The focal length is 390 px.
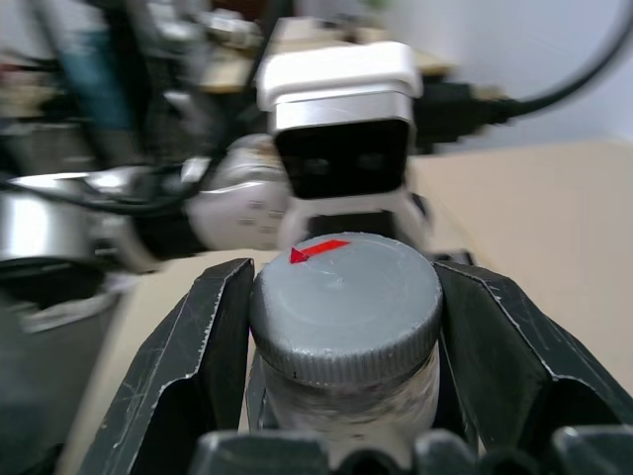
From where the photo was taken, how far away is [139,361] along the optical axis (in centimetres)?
6.2

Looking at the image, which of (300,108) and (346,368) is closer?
(346,368)

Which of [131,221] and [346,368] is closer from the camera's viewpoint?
[346,368]

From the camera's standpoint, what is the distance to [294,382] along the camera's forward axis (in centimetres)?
8.4

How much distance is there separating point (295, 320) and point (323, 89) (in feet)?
0.225

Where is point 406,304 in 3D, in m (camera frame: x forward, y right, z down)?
(0.088, 0.021, 0.015)

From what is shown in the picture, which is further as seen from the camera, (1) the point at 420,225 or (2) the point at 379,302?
(1) the point at 420,225

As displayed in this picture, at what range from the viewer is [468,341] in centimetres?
8.0

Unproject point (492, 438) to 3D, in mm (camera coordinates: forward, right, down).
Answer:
(70, 33, 36)

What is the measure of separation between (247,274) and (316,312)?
2.0cm

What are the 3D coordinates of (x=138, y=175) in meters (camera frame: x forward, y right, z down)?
(0.229, -0.103, -0.037)

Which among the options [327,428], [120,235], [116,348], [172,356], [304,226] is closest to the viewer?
[172,356]

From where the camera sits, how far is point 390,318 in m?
0.085

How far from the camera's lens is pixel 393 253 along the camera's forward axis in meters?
0.107

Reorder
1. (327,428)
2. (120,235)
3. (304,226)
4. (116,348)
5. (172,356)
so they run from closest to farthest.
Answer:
(172,356) → (327,428) → (304,226) → (120,235) → (116,348)

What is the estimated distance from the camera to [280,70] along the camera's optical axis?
117 millimetres

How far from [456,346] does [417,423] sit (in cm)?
2.3

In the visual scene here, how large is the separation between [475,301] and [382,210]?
80mm

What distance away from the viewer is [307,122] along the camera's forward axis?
0.112 m

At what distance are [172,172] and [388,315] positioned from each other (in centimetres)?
18.3

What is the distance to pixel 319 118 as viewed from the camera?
112 millimetres

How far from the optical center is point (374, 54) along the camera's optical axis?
0.115 meters

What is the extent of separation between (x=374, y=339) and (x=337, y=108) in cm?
6.7
